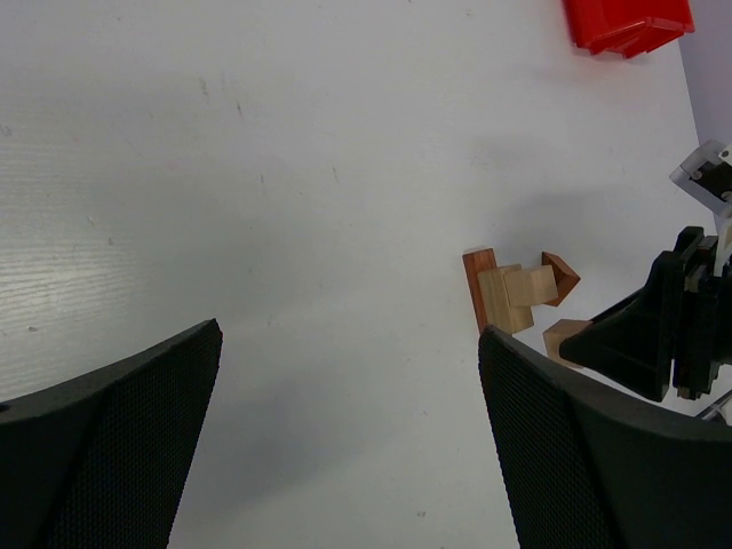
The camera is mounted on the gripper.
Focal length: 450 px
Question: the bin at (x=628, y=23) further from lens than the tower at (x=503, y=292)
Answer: Yes

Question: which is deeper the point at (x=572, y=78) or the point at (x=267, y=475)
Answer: I think the point at (x=572, y=78).

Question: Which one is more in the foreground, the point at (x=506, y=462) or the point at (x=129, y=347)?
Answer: Should be the point at (x=506, y=462).

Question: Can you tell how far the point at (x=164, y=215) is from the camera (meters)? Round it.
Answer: Approximately 0.30 m.

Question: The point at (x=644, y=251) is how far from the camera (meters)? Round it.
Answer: I'd say 0.63 m.

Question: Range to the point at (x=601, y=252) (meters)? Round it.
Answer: I'd estimate 0.57 m.

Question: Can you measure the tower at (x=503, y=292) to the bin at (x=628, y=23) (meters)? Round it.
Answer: Approximately 0.40 m.

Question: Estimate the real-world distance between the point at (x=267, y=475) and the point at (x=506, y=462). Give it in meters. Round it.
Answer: It comes to 0.24 m.

